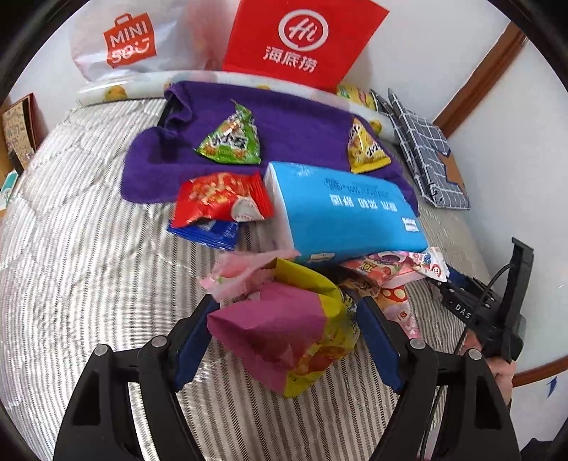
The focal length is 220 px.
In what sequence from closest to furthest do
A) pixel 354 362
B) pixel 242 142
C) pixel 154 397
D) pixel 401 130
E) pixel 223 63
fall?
pixel 154 397 < pixel 354 362 < pixel 242 142 < pixel 223 63 < pixel 401 130

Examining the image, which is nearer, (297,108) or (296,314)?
(296,314)

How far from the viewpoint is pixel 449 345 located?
8.36 inches

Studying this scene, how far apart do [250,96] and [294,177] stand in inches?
8.91

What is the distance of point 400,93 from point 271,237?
620 mm

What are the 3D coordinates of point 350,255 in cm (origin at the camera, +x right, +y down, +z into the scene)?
(4.4, 1.0, 14.9)

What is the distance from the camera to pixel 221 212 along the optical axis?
141 millimetres

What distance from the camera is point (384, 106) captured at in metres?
0.426

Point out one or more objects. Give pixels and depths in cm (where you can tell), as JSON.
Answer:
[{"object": "white shopping bag", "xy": [127, 43]}, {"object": "red paper bag", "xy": [302, 39]}, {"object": "blue tissue pack", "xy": [341, 213], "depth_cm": 15.7}, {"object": "striped bed cover", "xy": [88, 266]}, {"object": "green triangular snack", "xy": [231, 142], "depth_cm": 19.8}, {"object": "pink packet", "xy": [245, 273], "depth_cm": 11.3}]

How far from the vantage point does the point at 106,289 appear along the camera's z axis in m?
0.121

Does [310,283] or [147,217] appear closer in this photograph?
[310,283]

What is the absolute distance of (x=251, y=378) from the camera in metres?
0.131

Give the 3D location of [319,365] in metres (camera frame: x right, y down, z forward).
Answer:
(0.018, 0.072, 0.111)

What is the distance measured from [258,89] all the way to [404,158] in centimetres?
35.2

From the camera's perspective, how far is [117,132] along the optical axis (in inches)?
7.63

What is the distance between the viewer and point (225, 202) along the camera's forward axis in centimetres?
14.0

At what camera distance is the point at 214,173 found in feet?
0.550

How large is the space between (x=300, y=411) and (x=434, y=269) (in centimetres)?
16.7
